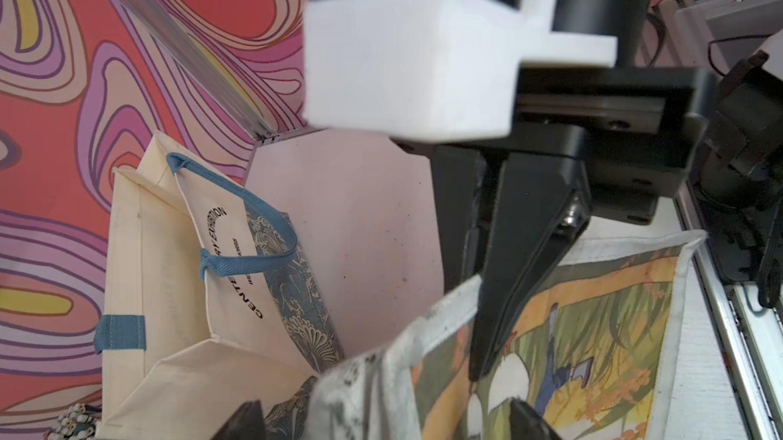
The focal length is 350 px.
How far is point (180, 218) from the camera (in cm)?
50.9
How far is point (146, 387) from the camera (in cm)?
27.2
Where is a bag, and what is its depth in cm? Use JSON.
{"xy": [212, 331], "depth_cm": 26.4}
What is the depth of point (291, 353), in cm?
36.9
